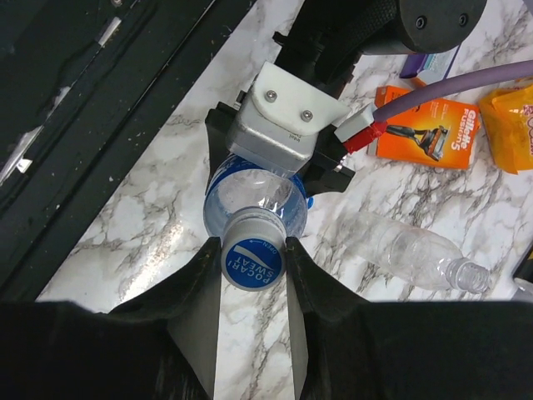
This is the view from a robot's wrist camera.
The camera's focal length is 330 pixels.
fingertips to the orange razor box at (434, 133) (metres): 0.443
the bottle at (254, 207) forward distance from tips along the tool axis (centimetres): 1.4
